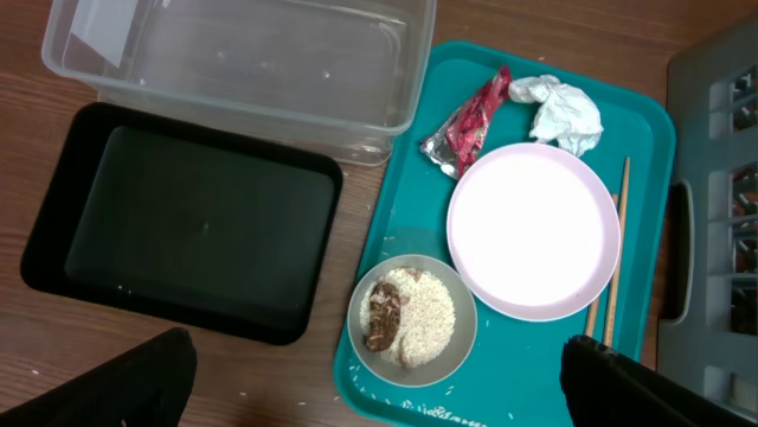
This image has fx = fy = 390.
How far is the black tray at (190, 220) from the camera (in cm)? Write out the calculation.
Physical span ≈ 26.6 cm
Opposite edges: (48, 191), (323, 257)
Apparent span = √((323 − 48)² + (257 − 191)²) = 283 px
Distance from the camera = focal length × physical span / apparent span = 390 × 26.6 / 283 = 36.7 cm
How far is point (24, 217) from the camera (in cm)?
38.8
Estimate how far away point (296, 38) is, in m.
0.432
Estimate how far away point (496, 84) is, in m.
0.413
